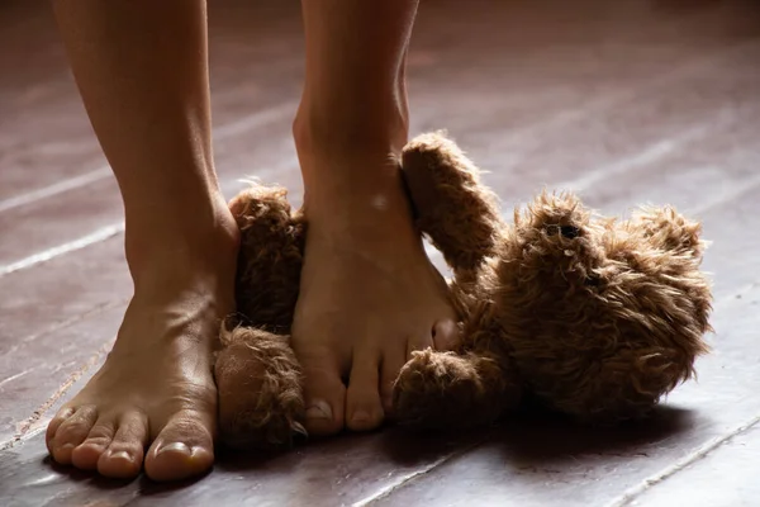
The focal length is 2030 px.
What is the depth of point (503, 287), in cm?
118.9
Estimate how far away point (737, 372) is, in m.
1.236
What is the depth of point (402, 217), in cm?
127.1
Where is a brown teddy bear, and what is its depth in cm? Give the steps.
Location: (504, 297)
Opposite edges: (227, 323), (709, 293)
Size in the image = sqrt((709 - 227)^2 + (323 - 293)^2) = 483 px
Actual size: about 28.0 cm
Distance = focal length * actual size / size in the image = 2030 * 28.0 / 483 = 117.7 cm
